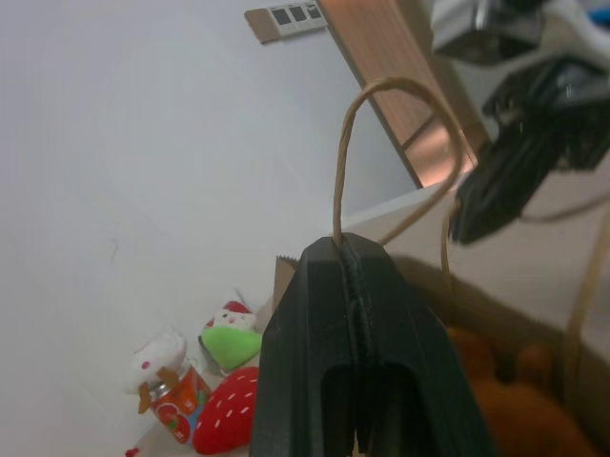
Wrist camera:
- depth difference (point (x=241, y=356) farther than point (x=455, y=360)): 50.5cm
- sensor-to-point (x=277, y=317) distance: 7.2cm
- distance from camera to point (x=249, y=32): 94.7cm
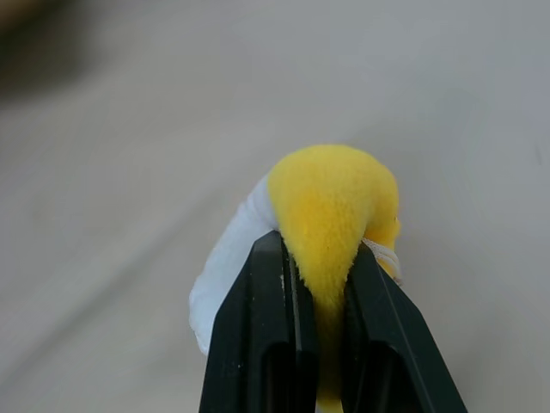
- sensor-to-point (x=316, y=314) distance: 6.3cm
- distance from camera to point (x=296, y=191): 7.7cm
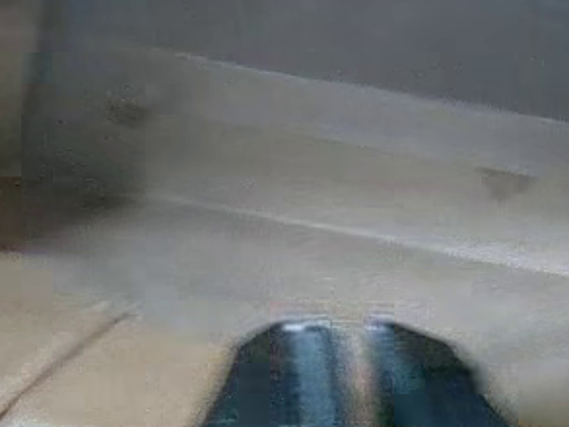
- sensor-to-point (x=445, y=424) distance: 6.8cm
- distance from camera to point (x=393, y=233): 17.9cm
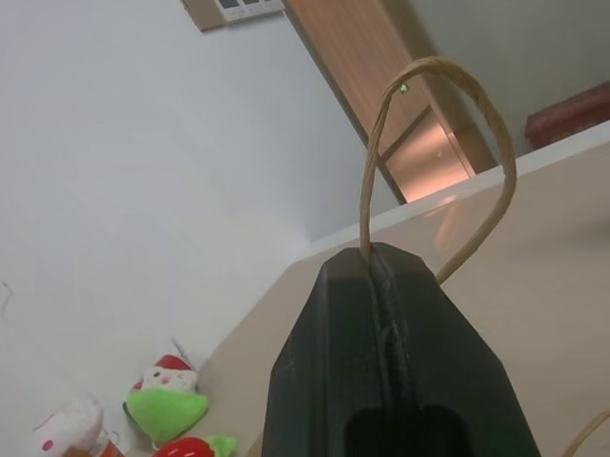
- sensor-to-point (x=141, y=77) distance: 85.2cm
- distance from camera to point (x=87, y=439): 43.5cm
